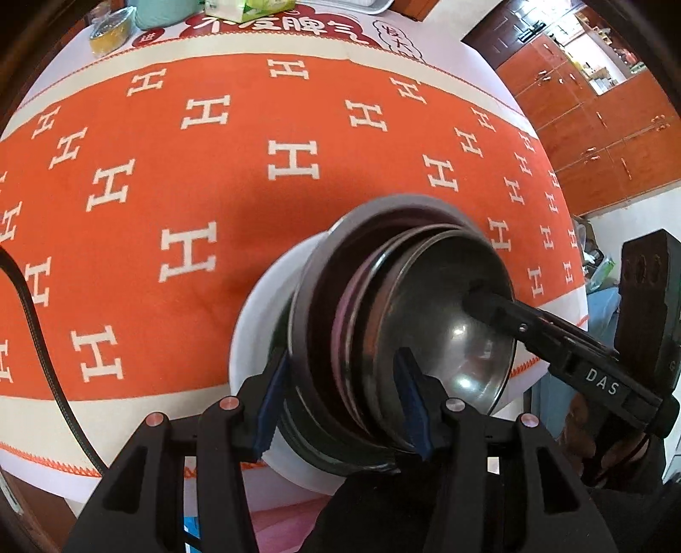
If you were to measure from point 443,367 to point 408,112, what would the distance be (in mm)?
305

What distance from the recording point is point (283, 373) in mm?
105

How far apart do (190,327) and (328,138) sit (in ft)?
0.685

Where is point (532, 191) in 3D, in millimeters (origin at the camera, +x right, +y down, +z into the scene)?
(356, -179, 360)

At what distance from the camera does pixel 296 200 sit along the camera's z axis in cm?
20.7

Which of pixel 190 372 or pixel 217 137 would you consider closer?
pixel 190 372

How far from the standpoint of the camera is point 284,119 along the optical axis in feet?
0.703

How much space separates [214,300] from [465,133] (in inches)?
15.55

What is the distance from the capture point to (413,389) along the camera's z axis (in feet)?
0.283

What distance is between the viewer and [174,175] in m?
0.173

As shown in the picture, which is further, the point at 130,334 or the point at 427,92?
the point at 427,92

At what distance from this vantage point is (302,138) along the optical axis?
21.8 centimetres

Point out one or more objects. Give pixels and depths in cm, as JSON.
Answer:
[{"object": "plate", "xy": [255, 323], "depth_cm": 16.3}, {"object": "nested bowls", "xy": [430, 323], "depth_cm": 14.2}, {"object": "orange cloth", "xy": [255, 204], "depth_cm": 19.5}]

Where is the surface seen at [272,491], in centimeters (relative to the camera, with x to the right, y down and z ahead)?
(-5.5, 16.7, 16.3)

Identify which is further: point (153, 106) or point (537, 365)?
point (537, 365)

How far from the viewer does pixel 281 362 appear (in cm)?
10.7

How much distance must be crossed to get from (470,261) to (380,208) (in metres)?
0.058

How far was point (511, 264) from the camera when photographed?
0.294 meters
